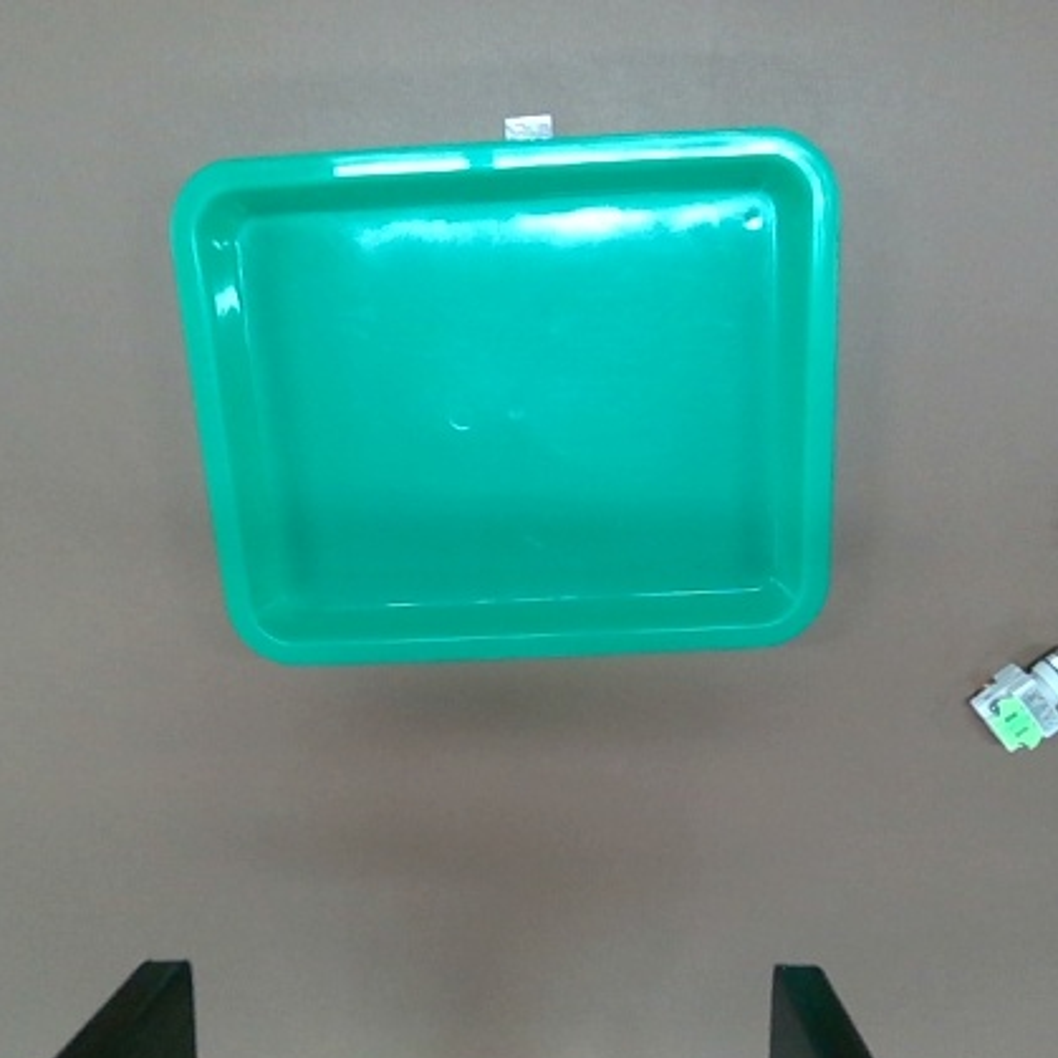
The green tray at (516, 380) is approximately 33 centimeters in width.
